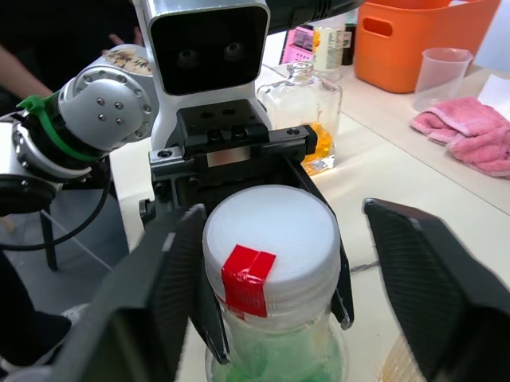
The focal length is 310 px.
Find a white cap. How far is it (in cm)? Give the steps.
Position in the image: (282, 222)
Opposite edges: (271, 185), (271, 321)
Apparent span = 321 - 185 = 136 px
Real span ≈ 4.2 cm
Distance from the camera = focal length · real span / apparent span = 310 · 4.2 / 136 = 9.6 cm
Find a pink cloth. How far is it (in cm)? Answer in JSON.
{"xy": [473, 131], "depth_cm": 43.2}
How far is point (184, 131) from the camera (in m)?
0.136
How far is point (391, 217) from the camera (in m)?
0.084
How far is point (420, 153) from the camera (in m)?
0.453
